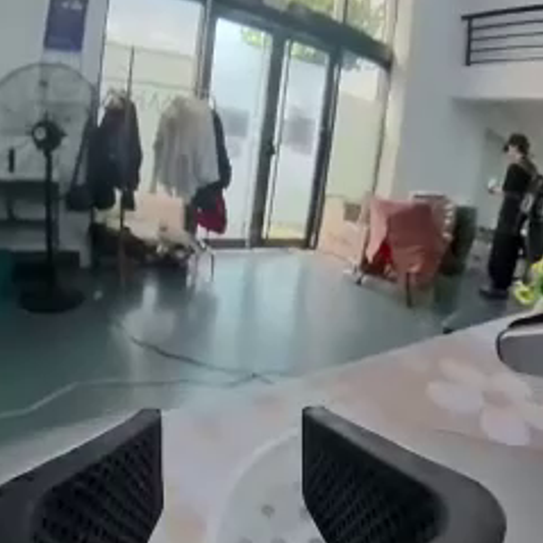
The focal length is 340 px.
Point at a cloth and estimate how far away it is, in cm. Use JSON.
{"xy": [187, 162], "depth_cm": 266.6}
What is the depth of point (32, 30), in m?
2.110
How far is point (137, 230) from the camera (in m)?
2.792
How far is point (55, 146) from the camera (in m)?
1.820
